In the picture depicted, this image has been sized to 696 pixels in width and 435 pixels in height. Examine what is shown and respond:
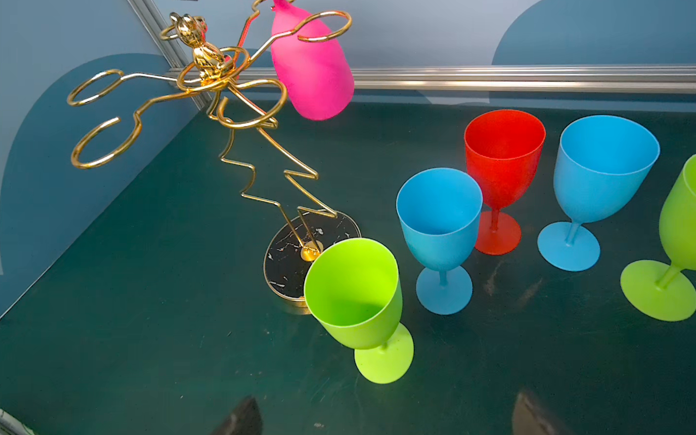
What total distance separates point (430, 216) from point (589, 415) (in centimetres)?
25.0

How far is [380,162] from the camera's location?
0.627 m

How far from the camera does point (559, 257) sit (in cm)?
41.4

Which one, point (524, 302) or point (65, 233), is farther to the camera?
point (65, 233)

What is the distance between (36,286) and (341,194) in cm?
59.1

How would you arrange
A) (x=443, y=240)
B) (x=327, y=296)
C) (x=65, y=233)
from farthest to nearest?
(x=65, y=233), (x=327, y=296), (x=443, y=240)

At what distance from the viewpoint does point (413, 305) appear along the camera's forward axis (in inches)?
17.17

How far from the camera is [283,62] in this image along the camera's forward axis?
349 millimetres

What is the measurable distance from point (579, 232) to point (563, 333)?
0.468 feet

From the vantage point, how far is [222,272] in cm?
56.7

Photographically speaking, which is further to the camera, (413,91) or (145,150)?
(145,150)

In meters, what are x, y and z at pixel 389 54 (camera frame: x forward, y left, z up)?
(0.668, -0.087, 0.310)

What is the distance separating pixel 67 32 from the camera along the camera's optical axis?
0.726 meters

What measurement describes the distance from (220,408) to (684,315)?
557 millimetres

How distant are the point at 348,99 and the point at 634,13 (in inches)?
18.25

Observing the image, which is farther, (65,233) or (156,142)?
(156,142)

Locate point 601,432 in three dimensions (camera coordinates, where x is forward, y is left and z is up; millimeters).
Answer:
(299, -250, -198)

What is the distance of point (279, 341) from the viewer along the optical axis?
461 mm

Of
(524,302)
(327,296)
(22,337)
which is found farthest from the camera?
(22,337)

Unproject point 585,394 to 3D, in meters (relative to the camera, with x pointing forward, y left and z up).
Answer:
(0.321, -0.250, -0.174)

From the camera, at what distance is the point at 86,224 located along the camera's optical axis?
0.805 m

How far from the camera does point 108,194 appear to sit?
2.729 feet

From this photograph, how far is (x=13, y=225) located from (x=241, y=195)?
433mm
